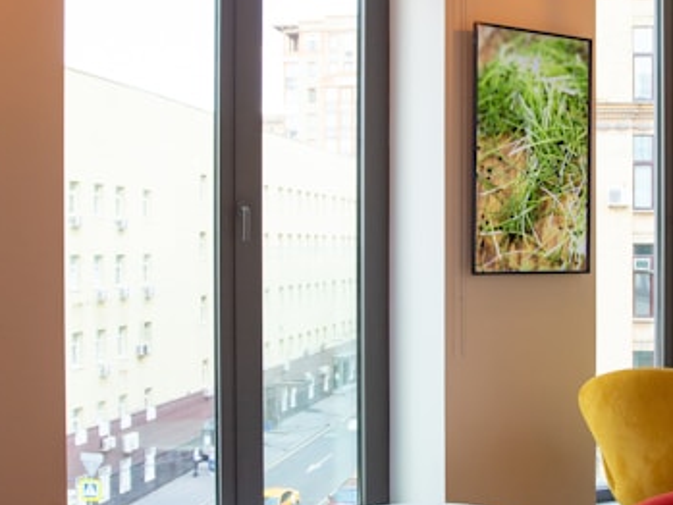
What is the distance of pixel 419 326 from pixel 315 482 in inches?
33.0

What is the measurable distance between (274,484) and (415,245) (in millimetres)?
1193

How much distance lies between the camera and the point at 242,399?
383 centimetres

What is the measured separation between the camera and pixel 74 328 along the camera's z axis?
11.4 ft

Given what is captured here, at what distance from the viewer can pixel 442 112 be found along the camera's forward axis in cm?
376

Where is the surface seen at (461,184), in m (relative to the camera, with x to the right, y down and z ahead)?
(0.52, -0.29, 3.79)

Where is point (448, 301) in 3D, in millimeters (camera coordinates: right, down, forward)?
(461, 203, 3745)

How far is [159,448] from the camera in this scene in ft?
12.2

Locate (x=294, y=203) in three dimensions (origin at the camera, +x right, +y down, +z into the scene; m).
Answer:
(-0.18, -0.21, 3.96)

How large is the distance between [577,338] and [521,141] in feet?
3.00

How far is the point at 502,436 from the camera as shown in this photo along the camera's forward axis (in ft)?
12.6

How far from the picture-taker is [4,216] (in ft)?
9.97

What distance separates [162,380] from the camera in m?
3.70

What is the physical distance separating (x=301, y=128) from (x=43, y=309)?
141 cm

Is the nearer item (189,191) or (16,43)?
(16,43)

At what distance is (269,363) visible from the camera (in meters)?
3.92

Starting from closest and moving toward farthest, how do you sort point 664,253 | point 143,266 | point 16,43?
point 16,43 → point 143,266 → point 664,253

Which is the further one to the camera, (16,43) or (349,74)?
(349,74)

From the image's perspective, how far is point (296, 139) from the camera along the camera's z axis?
3980mm

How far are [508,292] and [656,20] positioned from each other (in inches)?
70.1

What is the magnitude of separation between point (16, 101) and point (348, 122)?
4.91 ft

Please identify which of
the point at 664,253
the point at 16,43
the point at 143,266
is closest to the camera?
the point at 16,43
